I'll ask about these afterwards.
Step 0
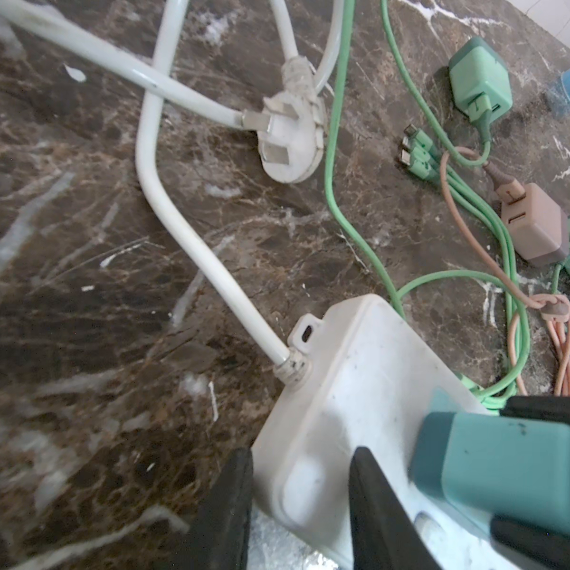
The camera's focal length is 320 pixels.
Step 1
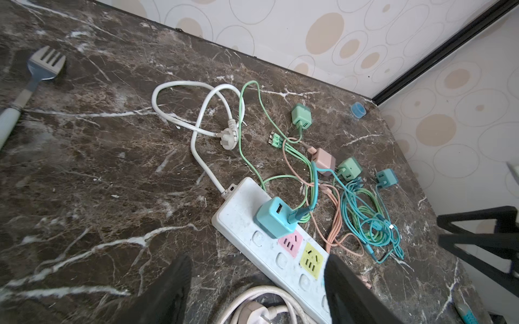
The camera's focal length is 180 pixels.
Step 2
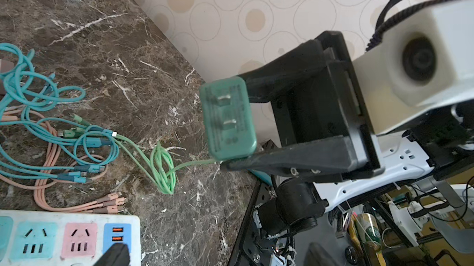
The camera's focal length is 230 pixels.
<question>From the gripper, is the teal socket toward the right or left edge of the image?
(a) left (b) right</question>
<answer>a</answer>
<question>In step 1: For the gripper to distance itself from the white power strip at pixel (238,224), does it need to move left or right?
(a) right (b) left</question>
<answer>a</answer>
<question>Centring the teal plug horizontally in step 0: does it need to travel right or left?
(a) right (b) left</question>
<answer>b</answer>
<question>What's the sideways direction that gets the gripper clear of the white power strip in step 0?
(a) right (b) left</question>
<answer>b</answer>
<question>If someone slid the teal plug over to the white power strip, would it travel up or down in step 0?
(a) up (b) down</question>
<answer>b</answer>
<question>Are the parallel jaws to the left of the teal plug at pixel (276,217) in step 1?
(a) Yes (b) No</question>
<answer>a</answer>
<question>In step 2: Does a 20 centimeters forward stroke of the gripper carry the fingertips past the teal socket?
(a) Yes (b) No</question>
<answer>a</answer>
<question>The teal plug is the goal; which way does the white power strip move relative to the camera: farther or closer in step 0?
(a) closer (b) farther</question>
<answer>b</answer>
